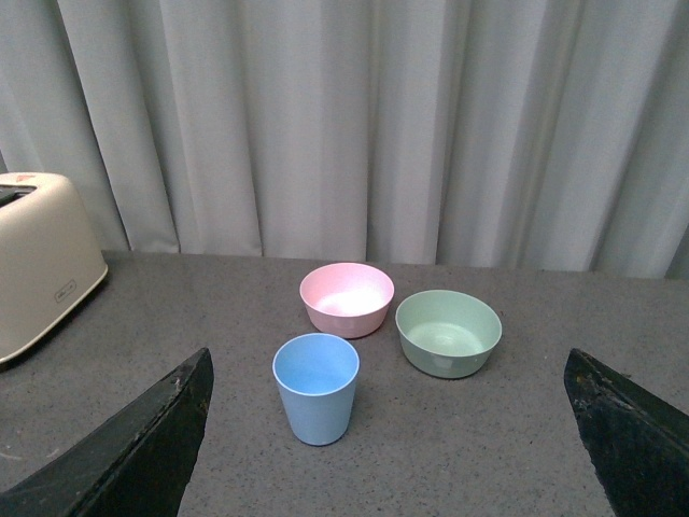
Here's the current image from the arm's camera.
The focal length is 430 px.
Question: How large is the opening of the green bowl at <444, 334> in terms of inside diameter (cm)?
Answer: 11 cm.

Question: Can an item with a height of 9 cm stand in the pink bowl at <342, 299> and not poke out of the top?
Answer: No.

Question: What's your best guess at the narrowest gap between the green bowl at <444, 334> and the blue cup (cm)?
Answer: 8 cm.

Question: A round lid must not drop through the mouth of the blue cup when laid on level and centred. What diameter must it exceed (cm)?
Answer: 7 cm.

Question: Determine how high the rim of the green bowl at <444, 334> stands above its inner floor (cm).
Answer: 4 cm.

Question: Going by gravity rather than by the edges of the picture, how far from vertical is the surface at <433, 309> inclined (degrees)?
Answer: 22°.

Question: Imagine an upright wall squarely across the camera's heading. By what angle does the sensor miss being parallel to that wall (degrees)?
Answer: 30°.

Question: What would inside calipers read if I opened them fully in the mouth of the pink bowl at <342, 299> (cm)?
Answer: 12 cm.

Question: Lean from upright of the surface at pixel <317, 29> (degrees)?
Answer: 4°.

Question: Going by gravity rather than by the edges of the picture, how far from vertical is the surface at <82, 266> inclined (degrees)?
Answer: 1°.

